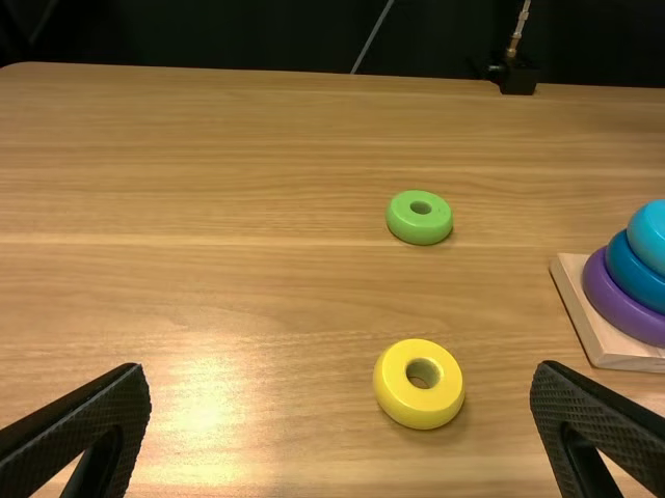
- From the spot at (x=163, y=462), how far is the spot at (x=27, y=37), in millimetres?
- roughly 648 millimetres
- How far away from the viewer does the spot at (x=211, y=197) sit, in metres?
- 0.346 metres from the camera.
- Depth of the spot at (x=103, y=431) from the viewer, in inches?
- 2.6 inches from the camera.
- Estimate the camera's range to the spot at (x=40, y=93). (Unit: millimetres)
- Its depth is about 477 millimetres.
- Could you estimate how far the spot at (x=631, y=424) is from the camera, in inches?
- Estimated at 2.4 inches.
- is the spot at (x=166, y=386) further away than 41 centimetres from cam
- Nope
